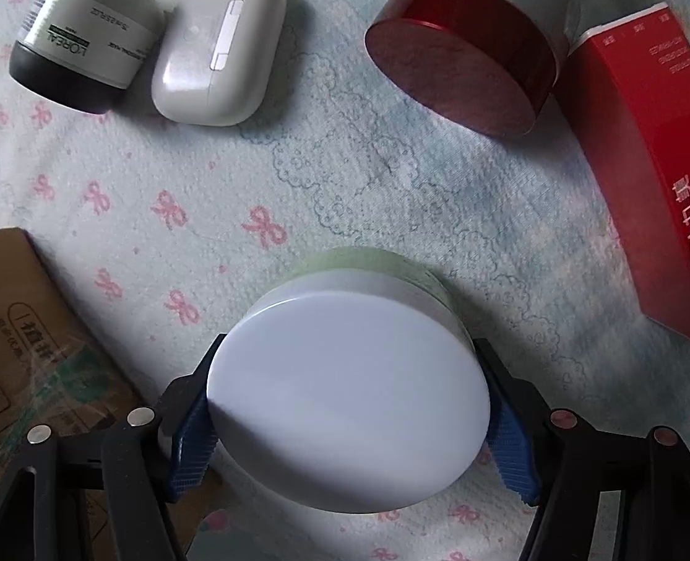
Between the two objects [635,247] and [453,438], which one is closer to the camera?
[453,438]

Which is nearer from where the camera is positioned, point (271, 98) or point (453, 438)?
point (453, 438)

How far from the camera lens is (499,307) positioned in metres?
0.13

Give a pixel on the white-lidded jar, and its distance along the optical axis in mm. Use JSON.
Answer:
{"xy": [347, 404], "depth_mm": 83}

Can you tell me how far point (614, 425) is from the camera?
0.13 meters

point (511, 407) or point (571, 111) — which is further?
point (571, 111)

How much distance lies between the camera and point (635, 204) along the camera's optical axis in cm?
9.4

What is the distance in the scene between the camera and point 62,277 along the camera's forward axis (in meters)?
0.15

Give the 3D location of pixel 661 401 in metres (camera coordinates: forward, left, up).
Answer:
(0.122, -0.141, -0.059)

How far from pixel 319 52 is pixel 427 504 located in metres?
0.18

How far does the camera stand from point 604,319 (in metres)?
0.12

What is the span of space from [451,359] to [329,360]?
26 millimetres

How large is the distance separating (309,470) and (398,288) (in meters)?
0.05

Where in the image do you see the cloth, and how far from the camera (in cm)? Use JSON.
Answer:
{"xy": [354, 156], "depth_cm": 12.0}

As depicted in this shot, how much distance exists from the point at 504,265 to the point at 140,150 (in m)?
0.14

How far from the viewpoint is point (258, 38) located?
101 mm

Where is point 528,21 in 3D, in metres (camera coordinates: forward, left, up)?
(0.066, -0.043, 0.059)

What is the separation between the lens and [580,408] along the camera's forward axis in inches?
5.01

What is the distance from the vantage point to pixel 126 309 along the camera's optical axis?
5.68 inches
